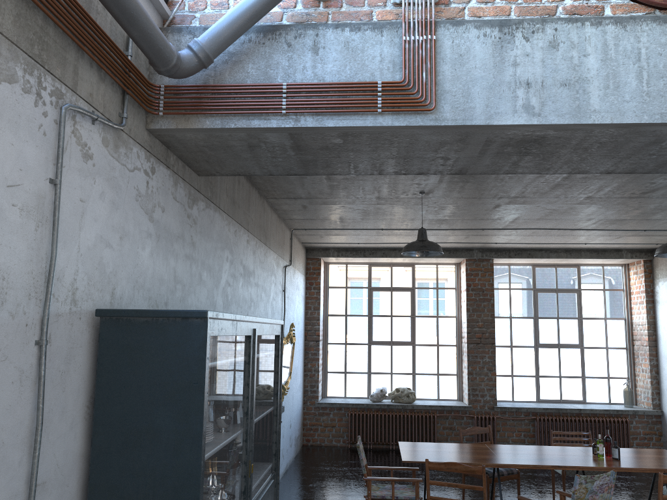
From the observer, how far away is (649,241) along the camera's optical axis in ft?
33.9

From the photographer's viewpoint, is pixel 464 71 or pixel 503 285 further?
pixel 503 285

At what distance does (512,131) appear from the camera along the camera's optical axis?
3510mm

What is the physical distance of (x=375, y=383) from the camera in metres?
12.1

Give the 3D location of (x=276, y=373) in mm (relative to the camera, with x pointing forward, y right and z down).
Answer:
(4996, -493, 1068)

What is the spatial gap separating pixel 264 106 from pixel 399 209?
15.4 feet

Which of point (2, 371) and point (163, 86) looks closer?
point (2, 371)

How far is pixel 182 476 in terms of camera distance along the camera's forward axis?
8.95 feet

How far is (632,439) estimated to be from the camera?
10900 millimetres

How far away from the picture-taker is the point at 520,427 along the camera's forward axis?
11074 mm

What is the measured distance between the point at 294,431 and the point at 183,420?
784 cm

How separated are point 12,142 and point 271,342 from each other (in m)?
2.88

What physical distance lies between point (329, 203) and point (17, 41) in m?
5.53

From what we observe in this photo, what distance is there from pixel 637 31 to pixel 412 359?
9.45m

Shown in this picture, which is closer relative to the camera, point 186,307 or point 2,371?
point 2,371

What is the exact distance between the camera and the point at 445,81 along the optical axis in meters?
3.46

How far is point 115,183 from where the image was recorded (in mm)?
3158

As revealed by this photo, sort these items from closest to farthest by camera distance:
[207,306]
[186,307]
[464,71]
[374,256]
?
[464,71], [186,307], [207,306], [374,256]

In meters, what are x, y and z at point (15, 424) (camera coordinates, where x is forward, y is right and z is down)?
(2.29, -1.26, 0.69)

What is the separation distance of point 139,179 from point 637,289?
36.0ft

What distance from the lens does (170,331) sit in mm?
2832

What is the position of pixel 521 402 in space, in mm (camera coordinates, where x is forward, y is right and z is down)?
(11816, 3844, 3124)

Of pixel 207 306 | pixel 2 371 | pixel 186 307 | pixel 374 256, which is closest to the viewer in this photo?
pixel 2 371
